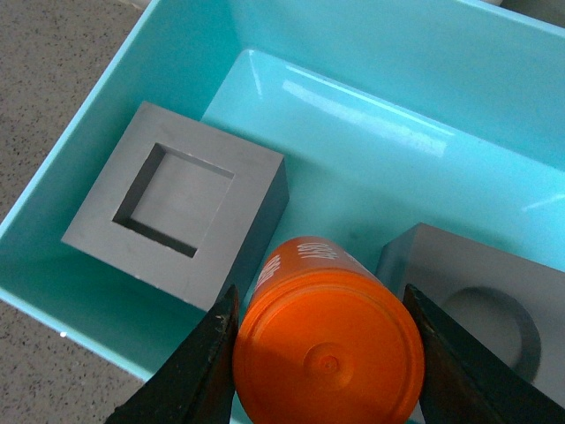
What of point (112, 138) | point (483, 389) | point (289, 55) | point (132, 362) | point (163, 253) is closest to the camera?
point (483, 389)

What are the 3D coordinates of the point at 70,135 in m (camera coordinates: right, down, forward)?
(-0.108, -0.041, 0.176)

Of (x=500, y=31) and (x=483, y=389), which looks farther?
(x=500, y=31)

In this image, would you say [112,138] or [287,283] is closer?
[287,283]

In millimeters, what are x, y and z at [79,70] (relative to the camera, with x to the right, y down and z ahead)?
(-178, -127, 303)

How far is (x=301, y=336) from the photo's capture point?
0.261 feet

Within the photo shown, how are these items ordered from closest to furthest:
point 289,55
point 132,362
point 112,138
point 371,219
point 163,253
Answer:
point 132,362 → point 163,253 → point 112,138 → point 371,219 → point 289,55

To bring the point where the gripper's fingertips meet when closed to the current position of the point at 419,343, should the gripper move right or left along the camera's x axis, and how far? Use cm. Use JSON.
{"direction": "right", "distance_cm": 2.4}

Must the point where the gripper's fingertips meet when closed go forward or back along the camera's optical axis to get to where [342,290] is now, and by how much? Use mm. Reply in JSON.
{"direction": "back", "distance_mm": 21}

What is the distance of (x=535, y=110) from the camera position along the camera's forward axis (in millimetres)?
220

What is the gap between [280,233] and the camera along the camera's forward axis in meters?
0.26

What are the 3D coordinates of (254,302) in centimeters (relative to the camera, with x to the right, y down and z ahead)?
(-0.7, 2.0, 8.3)

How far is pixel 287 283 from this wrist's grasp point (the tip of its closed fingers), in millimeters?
22

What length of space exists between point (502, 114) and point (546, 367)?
0.16 metres

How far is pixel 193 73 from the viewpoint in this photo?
0.815 feet

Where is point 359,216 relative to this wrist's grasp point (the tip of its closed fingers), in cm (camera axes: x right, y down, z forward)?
(4.8, -2.2, 15.8)

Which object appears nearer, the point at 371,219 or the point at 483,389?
the point at 483,389

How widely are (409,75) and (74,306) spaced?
0.25 meters

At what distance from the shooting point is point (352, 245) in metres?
0.25

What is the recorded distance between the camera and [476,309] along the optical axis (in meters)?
0.17

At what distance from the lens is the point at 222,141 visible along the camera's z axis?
0.19 m

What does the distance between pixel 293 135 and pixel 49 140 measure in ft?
0.66

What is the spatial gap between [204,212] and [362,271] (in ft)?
0.41

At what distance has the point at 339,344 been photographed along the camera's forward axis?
80 millimetres

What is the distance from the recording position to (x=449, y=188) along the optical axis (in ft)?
0.85

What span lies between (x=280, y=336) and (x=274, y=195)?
0.13 meters

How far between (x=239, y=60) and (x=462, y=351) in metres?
0.28
